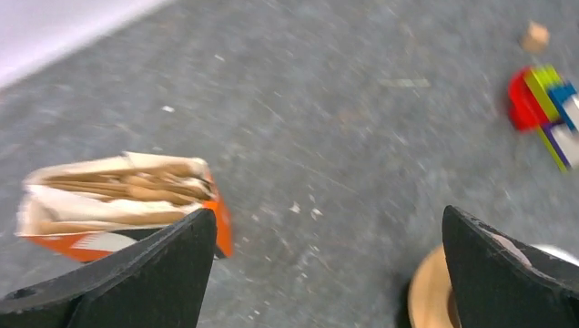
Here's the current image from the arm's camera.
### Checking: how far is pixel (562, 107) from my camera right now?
About 44.2 cm.

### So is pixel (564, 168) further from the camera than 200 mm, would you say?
Yes.

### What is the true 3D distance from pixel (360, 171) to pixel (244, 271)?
Close to 17.5 cm.

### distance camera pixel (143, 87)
The camera is 52.0 cm from pixel (143, 87).

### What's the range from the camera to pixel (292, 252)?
43.2 cm, roughly.

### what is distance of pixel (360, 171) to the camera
It's about 47.0 cm away.

